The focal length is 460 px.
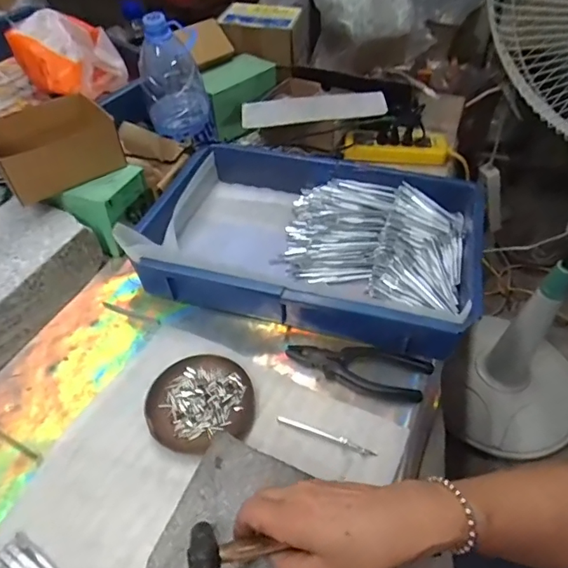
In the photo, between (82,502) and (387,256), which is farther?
(387,256)

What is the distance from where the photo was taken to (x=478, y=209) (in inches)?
26.19

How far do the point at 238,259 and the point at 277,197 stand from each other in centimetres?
16.4

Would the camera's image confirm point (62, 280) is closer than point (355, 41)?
Yes

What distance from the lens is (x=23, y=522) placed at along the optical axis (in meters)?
0.451

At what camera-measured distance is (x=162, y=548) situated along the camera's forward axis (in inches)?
15.04

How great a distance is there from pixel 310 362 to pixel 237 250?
0.674ft

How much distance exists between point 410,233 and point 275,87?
463mm

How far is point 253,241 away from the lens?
0.682 metres

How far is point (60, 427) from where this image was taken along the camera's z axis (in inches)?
20.17

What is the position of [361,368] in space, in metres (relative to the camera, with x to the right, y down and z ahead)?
(0.092, 0.100, 0.553)

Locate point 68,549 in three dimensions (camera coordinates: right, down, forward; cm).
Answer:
(-20.1, 24.7, 43.2)

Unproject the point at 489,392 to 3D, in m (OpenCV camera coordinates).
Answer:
(0.467, 0.246, 1.056)

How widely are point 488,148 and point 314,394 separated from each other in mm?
947

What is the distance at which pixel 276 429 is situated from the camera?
50.2 centimetres

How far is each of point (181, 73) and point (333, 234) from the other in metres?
0.344

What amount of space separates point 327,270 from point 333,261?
16mm

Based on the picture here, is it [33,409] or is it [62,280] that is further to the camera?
[62,280]

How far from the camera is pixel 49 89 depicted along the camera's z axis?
33.12 inches

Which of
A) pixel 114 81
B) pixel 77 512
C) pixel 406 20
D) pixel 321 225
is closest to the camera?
pixel 77 512

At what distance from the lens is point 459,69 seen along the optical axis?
1.008 metres

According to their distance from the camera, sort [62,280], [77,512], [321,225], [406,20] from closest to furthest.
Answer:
[77,512]
[62,280]
[321,225]
[406,20]

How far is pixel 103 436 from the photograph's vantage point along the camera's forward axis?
1.634ft
